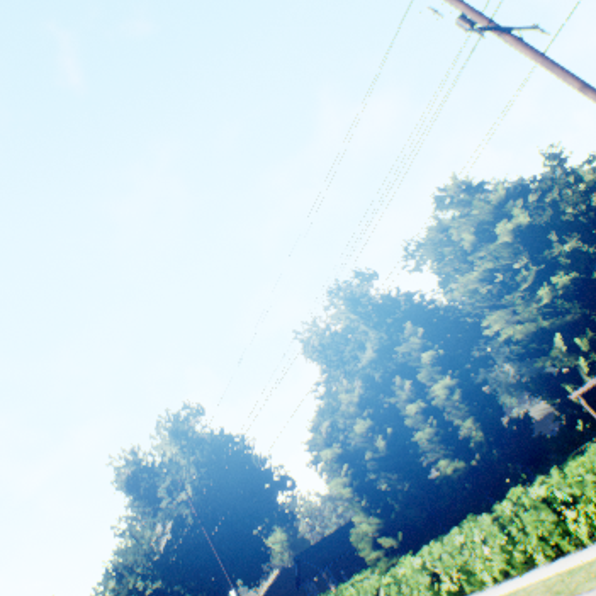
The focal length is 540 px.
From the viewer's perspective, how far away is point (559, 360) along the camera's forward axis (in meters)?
48.5

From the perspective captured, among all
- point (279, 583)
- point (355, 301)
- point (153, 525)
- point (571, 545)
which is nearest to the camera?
point (571, 545)

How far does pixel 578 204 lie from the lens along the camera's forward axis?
4791 centimetres

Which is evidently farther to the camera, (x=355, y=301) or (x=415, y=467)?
(x=355, y=301)

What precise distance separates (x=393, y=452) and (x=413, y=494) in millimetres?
3254

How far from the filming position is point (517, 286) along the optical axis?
51.9 metres

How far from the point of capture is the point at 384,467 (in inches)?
1698

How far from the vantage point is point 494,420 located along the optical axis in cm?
4987

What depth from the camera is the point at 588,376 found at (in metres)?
47.6

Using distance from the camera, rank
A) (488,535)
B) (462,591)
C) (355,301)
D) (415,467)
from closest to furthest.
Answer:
(488,535) < (462,591) < (415,467) < (355,301)

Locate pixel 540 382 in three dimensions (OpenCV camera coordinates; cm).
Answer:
(1997, 710, 4949)

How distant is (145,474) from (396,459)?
97.4 ft

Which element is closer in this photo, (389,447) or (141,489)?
(389,447)

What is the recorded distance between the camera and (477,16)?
12.0 m

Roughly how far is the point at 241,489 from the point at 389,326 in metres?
24.3

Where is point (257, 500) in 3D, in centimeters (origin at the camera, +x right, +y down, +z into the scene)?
(-511, 2281, 6234)

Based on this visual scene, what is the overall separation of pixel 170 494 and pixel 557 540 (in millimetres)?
45123

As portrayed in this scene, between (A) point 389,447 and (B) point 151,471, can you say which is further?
(B) point 151,471

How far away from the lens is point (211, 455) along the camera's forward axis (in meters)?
52.9

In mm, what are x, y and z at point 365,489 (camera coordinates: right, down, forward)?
(4609, 14102, 41711)

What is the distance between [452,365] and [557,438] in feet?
39.7

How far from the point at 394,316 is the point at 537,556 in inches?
1874

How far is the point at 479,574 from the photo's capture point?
1762 centimetres
